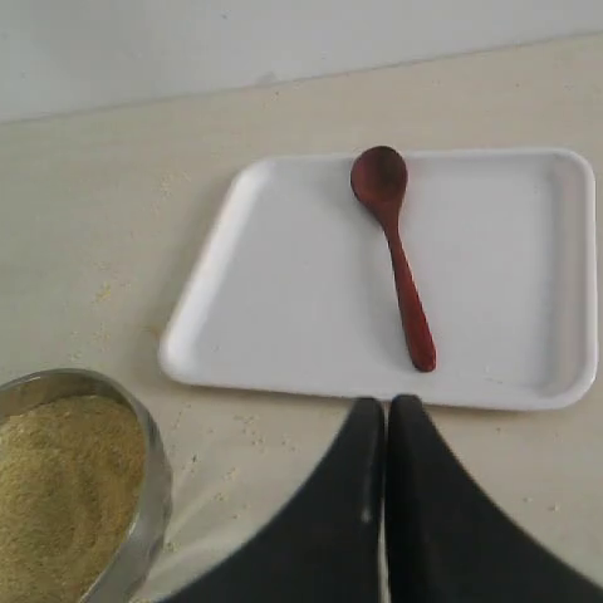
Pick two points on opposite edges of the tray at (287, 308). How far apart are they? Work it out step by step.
Physical size ≈ 26.2 cm
Edge pixels: (190, 279), (596, 279)
Size in pixels = 596 - 190 = 406 px
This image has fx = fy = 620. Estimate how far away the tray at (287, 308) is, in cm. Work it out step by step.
Distance from the camera = focal length · physical size / size in pixels = 620 · 26.2 / 406 = 40.0 cm
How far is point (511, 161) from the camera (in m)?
0.43
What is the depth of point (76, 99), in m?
0.59
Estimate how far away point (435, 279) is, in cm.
39.1
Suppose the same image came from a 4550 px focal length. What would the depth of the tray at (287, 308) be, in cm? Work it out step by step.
Distance from the camera = focal length · physical size / size in pixels = 4550 · 26.2 / 406 = 293.6 cm
